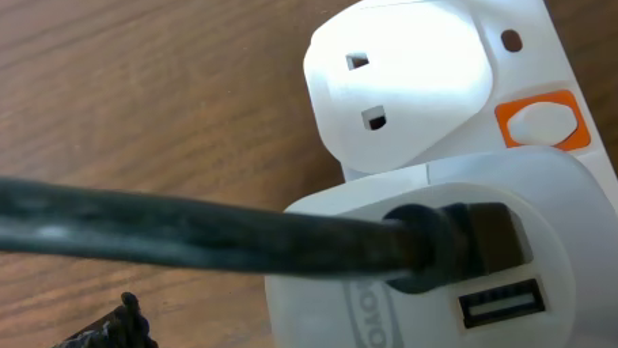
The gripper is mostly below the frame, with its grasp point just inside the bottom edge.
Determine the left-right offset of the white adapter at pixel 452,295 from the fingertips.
1.7 centimetres right
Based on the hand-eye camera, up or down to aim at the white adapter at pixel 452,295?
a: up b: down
a: up
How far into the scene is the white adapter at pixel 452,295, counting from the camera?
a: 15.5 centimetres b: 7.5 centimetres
b: 7.5 centimetres
